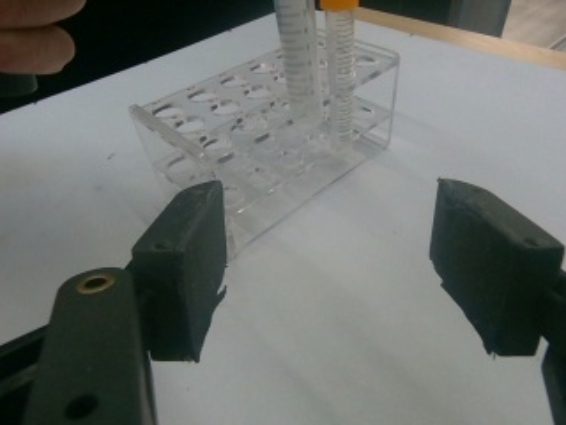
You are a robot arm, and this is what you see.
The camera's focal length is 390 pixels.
Tell me how far into the scene point column 450, row 356 sits, measured from the camera.
[1] 302 millimetres
[2] 884 millimetres
[3] 517 millimetres
[4] 177 millimetres
[4] 177 millimetres
Between point column 80, row 222 and point column 428, row 110, how much farther out is the latter?
[1] 60 millimetres
[2] 180 millimetres
[3] 35 millimetres
[4] 104 millimetres
[1] 60 millimetres
Compute the depth of point column 75, row 300 in camera coordinates.
[1] 122 millimetres
[2] 403 millimetres
[3] 67 millimetres
[4] 221 millimetres
[3] 67 millimetres
Let me know the depth of point column 308, row 48.
[1] 155 millimetres
[2] 260 millimetres
[1] 155 millimetres
Is point column 207, row 300 more in the foreground than point column 36, row 247?
[1] Yes
[2] No
[1] Yes
